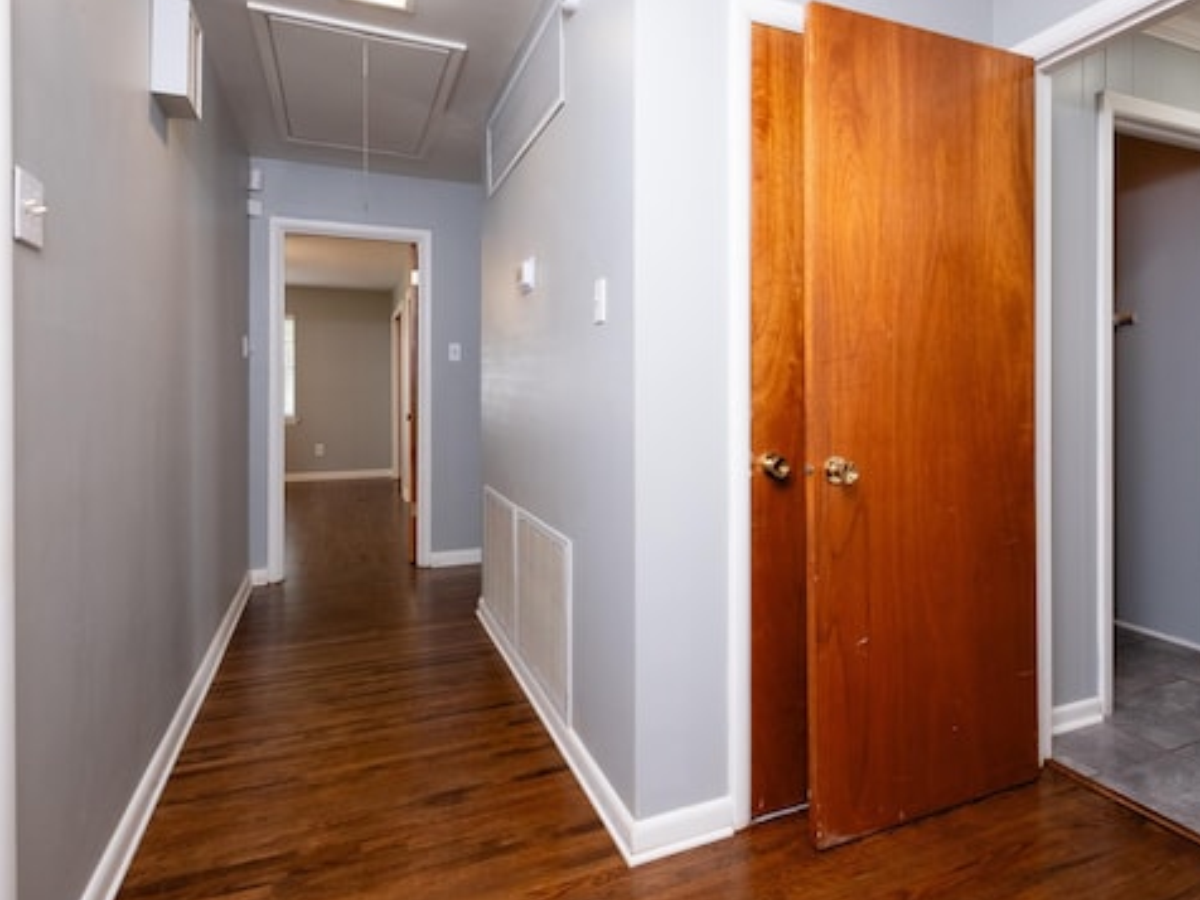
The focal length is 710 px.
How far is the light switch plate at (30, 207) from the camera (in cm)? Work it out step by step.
Endpoints: (30, 172), (29, 247)
Physical size ≈ 12.2 cm
Size in pixels = sqrt((30 - 29)^2 + (247 - 172)^2) = 75 px
Distance from the camera = focal length * physical size / size in pixels = 710 * 12.2 / 75 = 115.5 cm
